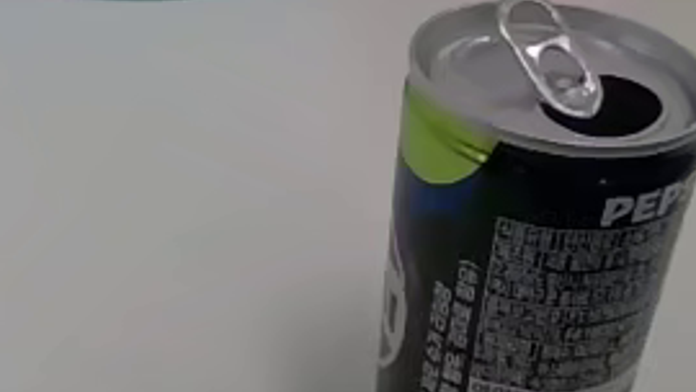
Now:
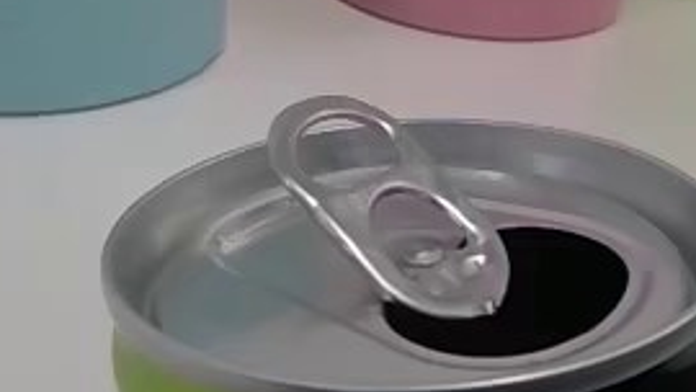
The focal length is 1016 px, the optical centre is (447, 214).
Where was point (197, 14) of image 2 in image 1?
out of view
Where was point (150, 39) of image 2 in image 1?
out of view
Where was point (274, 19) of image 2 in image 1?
out of view
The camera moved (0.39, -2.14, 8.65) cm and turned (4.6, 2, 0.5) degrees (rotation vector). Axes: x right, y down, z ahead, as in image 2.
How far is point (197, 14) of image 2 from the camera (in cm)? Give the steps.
Match in image 1: out of view, so can't triangulate
Depth ≈ 36.2 cm
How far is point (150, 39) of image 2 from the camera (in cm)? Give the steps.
Match in image 1: out of view, so can't triangulate
Depth ≈ 34.3 cm
